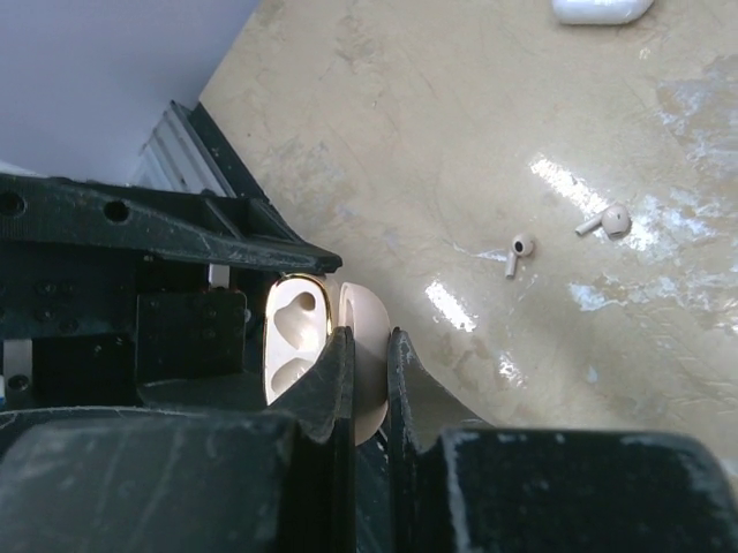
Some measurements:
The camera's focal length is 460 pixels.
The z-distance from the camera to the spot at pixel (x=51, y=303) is 171mm.
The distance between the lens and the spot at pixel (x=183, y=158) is 597mm.
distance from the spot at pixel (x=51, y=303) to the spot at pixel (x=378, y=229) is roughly 257mm
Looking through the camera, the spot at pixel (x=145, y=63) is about 584mm away.
